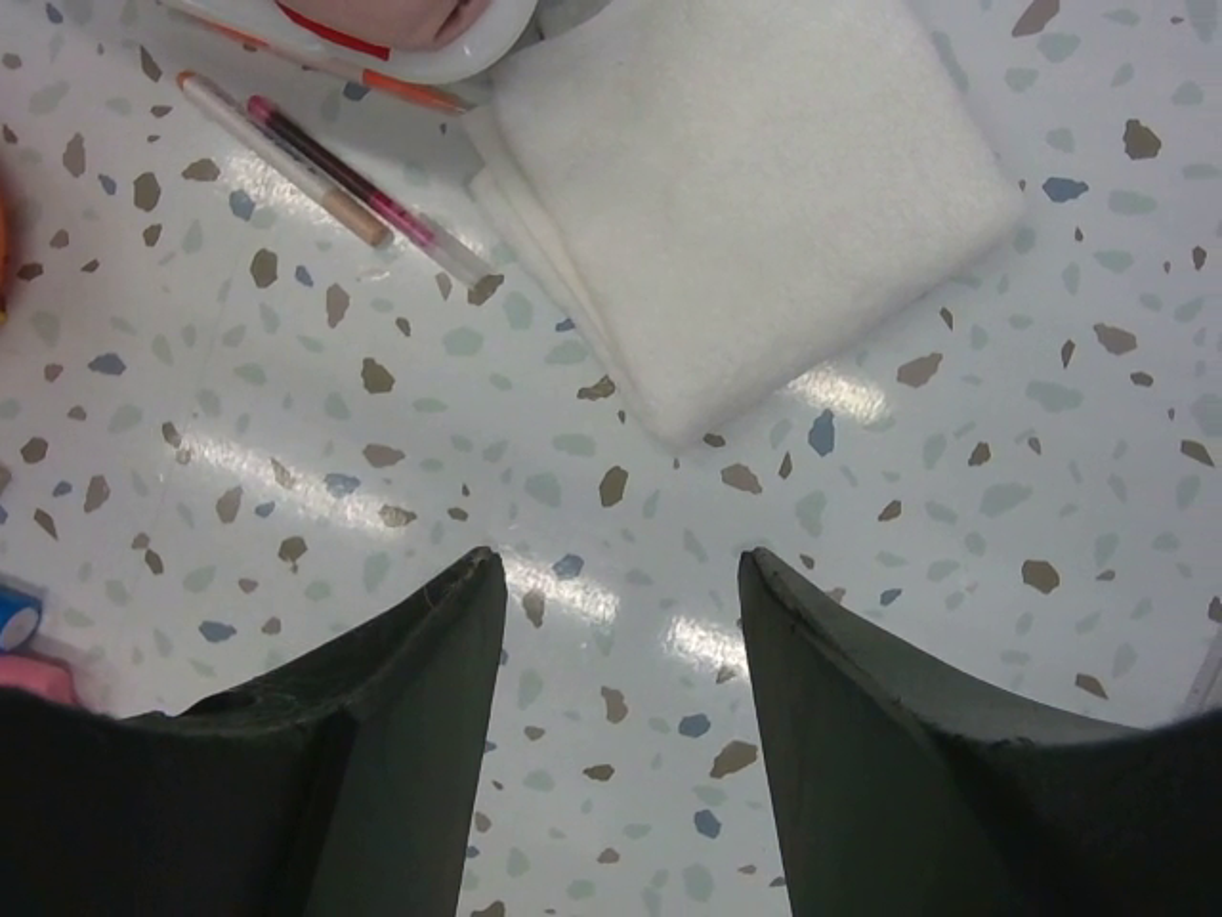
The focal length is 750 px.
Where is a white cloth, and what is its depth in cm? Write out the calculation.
Position in the image: (732, 182)
Edge pixels: (545, 286), (929, 43)
Apparent size = sqrt((929 - 545)^2 + (286 - 43)^2) = 454 px
True size: about 19.1 cm
Distance from the camera = focal length * true size / apparent size = 750 * 19.1 / 454 = 31.6 cm
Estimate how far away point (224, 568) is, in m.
0.383
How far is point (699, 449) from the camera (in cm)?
36.2
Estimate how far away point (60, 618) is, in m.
0.391
